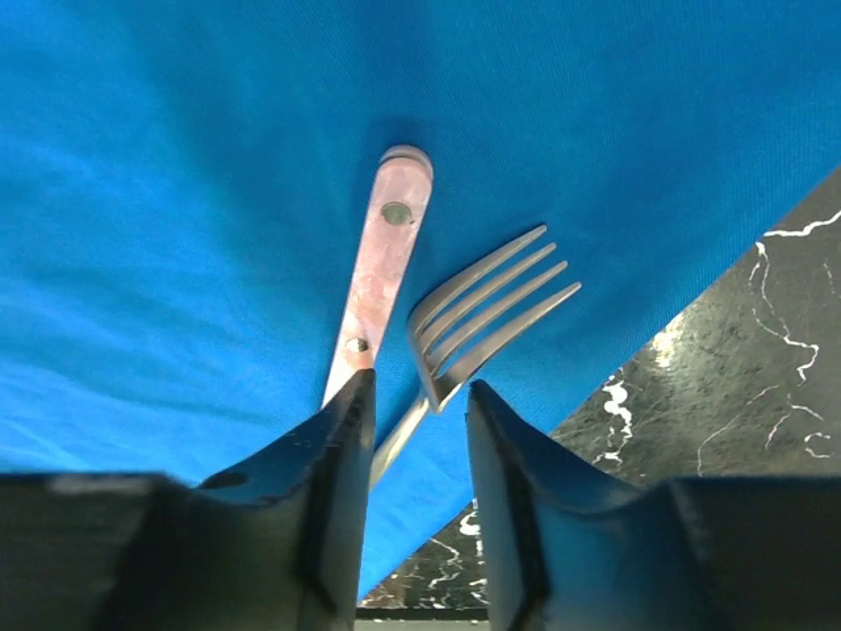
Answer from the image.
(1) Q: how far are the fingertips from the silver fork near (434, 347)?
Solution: 2.0 cm.
